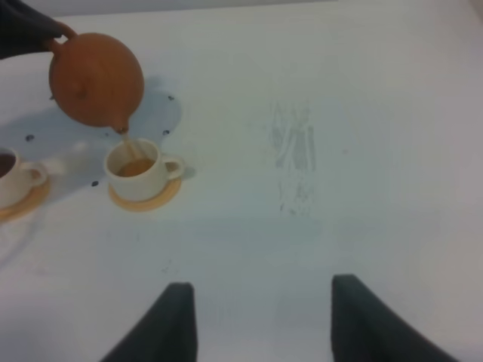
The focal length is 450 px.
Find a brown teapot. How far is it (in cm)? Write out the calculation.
Pixel: (96, 81)
Edge pixels: (80, 122), (103, 34)
Size in pixels = √((103 − 80)² + (122 − 34)²) = 91 px
Real size ≈ 8.0 cm
Distance from the camera = focal length × real size ÷ size in pixels = 450 × 8.0 ÷ 91 = 39.6 cm
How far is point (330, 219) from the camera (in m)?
0.419
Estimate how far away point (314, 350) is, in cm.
34.0
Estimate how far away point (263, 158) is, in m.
0.477
